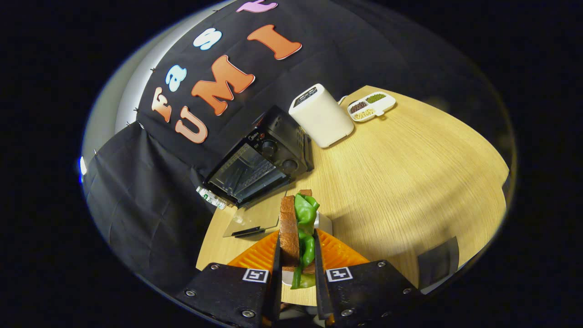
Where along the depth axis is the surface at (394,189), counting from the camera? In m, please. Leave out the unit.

0.205

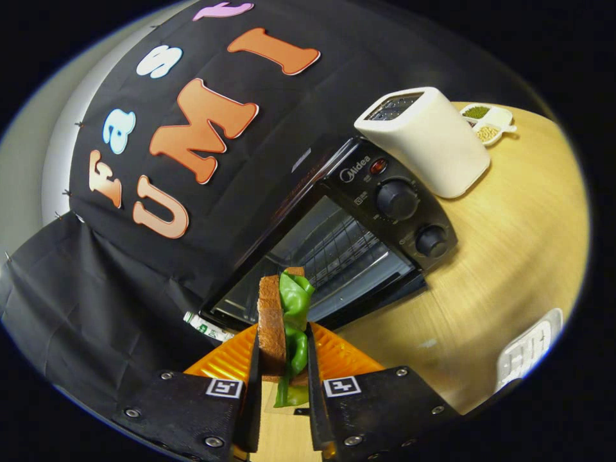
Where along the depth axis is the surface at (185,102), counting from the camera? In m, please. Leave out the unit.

0.455

